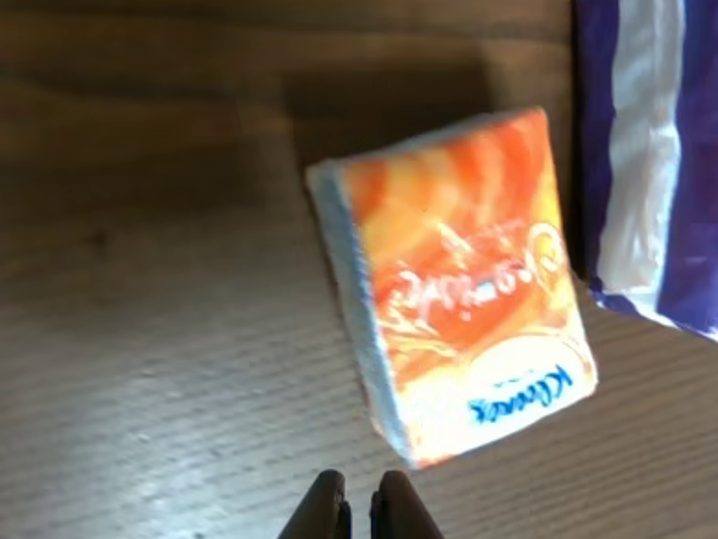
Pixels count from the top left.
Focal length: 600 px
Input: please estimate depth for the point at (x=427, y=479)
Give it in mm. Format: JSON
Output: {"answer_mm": 168}
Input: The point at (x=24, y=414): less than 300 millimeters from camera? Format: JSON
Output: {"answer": true}
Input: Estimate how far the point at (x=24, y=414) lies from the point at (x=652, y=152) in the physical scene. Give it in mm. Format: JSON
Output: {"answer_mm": 152}
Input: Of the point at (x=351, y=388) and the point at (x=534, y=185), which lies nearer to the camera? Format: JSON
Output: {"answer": "point at (x=534, y=185)"}
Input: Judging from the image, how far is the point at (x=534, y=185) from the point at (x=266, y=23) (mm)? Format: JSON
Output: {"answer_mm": 70}
